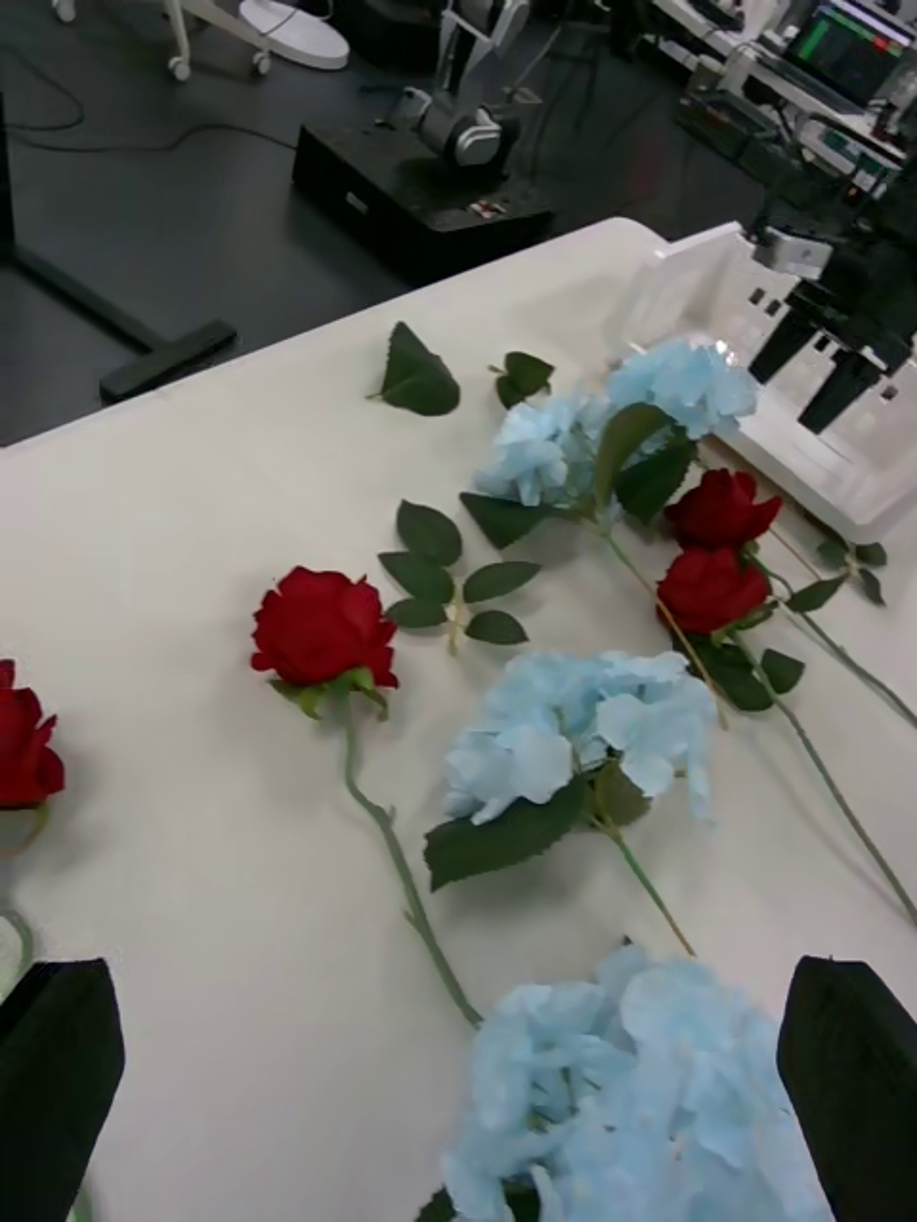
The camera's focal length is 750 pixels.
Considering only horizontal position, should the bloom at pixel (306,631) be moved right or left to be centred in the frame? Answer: Right.
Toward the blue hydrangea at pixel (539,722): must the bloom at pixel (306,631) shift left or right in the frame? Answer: Right.
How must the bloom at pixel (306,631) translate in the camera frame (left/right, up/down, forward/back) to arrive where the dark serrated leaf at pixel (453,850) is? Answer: Right: 8.1 centimeters; down: 11.0 centimeters; back: 3.8 centimeters.
